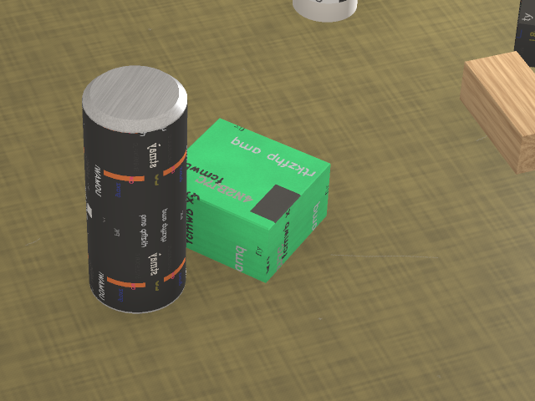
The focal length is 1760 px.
distance the block near <503, 105> and the can near <135, 187>
Answer: 27.2 cm.
distance the point at <262, 200> and the box near <252, 199>
Answer: 0.6 cm.
distance the point at <129, 60> and the point at <131, 55>
Answer: 0.5 cm.
distance the point at <427, 119> and the point at <201, 158>
Answer: 17.2 cm.
distance the point at <513, 65> and the point at <384, 66>
Answer: 8.9 cm.
Depth estimate for the block near <503, 105>, please.
Answer: 106.0 cm.
How far does the can near <135, 187> lie from the point of view of this shot?
Answer: 89.2 cm.
Given the box near <252, 199> and the point at <384, 66>, return the one farther from the camera.
Answer: The point at <384, 66>.
